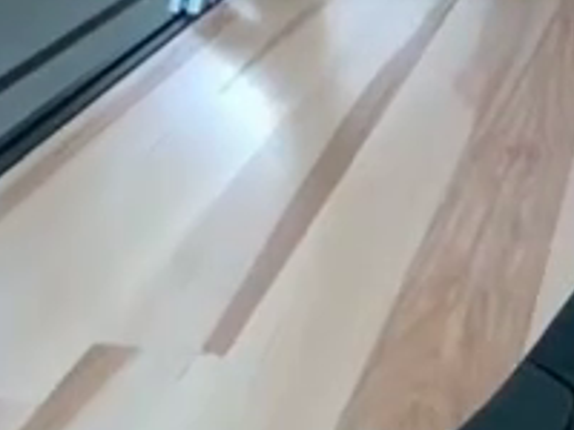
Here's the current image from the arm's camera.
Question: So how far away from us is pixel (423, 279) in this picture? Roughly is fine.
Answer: 32 cm

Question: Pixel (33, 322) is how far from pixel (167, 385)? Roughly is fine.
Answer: 6 cm

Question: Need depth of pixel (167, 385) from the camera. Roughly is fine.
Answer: 30 cm

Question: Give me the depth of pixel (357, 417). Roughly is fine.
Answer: 27 cm

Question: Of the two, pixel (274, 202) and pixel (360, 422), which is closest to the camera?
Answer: pixel (360, 422)

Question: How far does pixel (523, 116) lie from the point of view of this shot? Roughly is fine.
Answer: 40 cm

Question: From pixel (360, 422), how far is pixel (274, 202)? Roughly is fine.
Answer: 13 cm

